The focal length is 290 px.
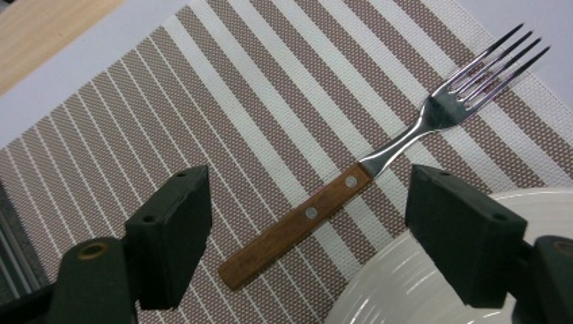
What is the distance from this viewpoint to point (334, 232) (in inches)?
6.53

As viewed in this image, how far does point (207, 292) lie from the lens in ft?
0.556

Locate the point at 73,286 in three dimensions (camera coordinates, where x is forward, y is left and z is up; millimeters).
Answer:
(52, 38, -22)

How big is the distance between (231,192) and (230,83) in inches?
2.80

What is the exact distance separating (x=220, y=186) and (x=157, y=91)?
0.081m

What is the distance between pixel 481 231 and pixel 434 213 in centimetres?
1.8

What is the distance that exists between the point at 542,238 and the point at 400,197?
0.101m

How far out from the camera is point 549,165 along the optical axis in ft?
0.511

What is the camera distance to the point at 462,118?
165mm

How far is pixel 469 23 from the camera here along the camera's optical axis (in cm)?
17.5

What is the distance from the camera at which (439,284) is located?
0.129 meters

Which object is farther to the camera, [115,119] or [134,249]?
[115,119]

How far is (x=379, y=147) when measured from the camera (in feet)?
0.559

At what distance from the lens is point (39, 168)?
20.0 centimetres

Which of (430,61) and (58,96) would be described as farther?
(58,96)

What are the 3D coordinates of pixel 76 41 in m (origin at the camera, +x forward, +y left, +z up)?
(0.216, 0.156, 0.090)

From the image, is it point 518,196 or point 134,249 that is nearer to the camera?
point 134,249
